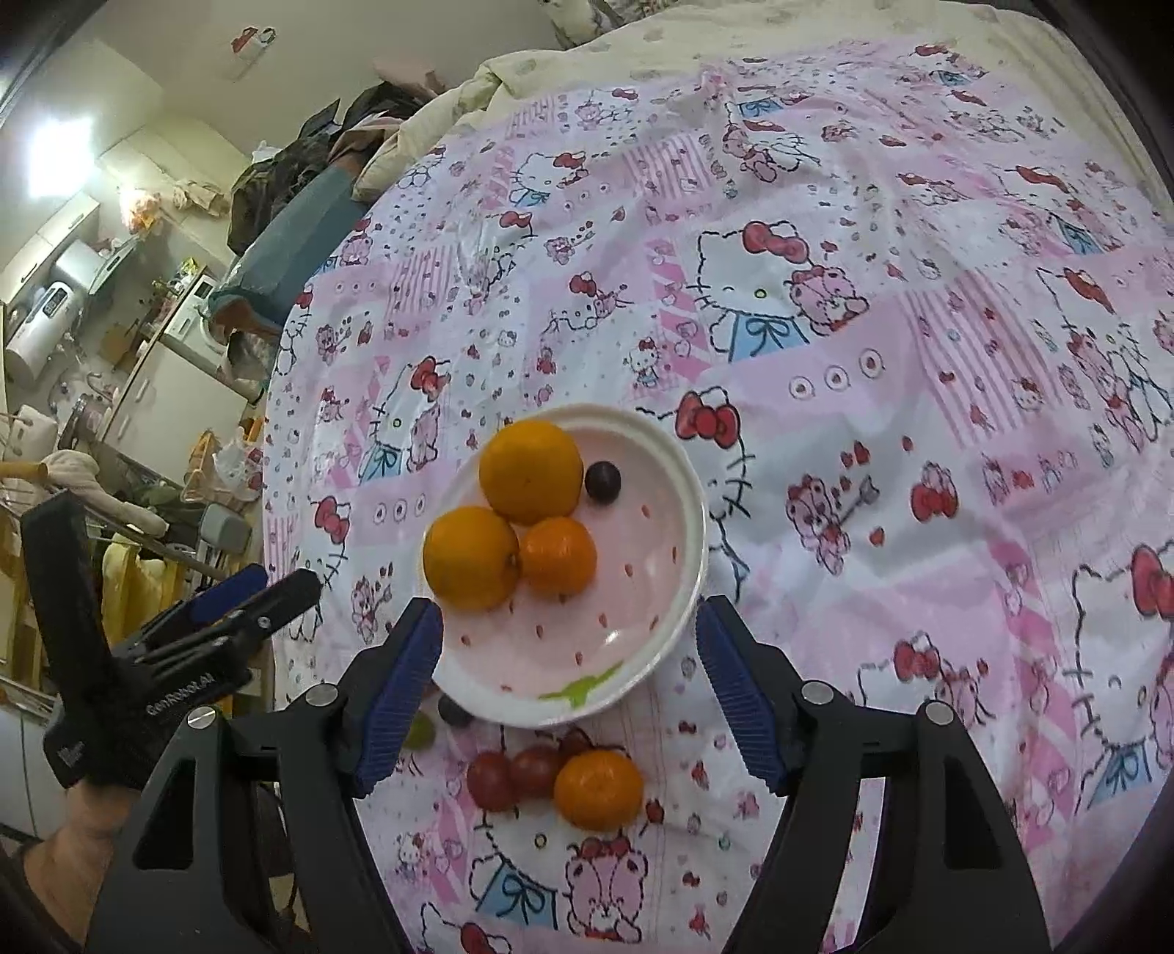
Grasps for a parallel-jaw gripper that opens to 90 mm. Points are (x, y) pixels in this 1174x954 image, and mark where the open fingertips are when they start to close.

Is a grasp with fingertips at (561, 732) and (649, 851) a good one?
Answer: No

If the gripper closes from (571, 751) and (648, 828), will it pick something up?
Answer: Yes

